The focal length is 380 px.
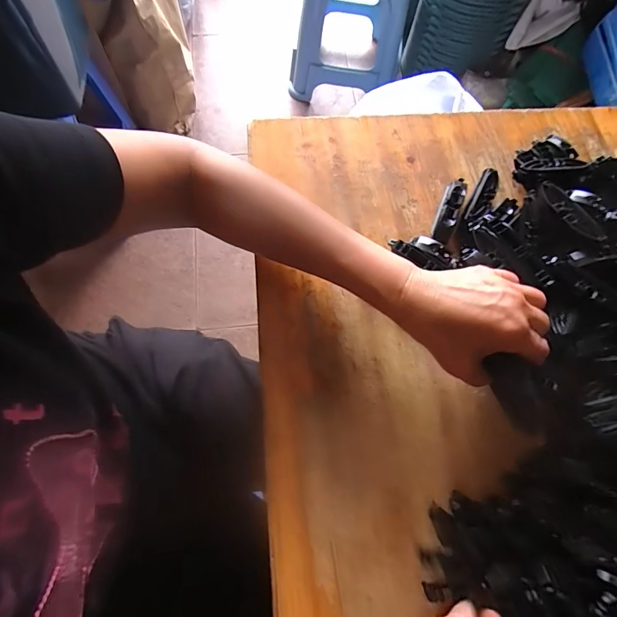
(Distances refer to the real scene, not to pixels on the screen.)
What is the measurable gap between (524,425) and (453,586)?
12.8cm

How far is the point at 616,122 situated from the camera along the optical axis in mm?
439

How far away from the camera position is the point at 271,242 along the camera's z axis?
1.007ft

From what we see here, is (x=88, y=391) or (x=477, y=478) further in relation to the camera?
(x=477, y=478)

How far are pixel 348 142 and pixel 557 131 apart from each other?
0.811 feet

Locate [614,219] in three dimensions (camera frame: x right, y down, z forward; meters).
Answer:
(0.289, -0.086, 0.358)

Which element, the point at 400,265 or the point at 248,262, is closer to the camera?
the point at 400,265

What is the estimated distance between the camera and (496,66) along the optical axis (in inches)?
43.46

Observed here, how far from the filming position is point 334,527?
29.9 cm

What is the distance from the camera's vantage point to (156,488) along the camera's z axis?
363 millimetres

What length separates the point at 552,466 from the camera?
0.310 m

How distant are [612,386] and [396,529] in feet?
0.684

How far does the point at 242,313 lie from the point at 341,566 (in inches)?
35.01

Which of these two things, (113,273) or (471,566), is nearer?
(471,566)

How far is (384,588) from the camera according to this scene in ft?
0.944

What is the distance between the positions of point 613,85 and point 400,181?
0.961 m

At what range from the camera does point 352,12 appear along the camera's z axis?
4.761 feet

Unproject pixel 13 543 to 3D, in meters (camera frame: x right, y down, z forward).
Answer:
(-0.144, 0.113, 0.197)

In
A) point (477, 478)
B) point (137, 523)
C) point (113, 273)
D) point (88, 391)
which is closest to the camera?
point (88, 391)

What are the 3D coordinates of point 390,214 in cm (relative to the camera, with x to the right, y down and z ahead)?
(8.3, -9.8, 38.1)

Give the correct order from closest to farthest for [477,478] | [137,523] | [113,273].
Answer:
[477,478]
[137,523]
[113,273]

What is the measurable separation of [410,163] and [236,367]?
291 millimetres

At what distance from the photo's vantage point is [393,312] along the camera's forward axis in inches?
11.17
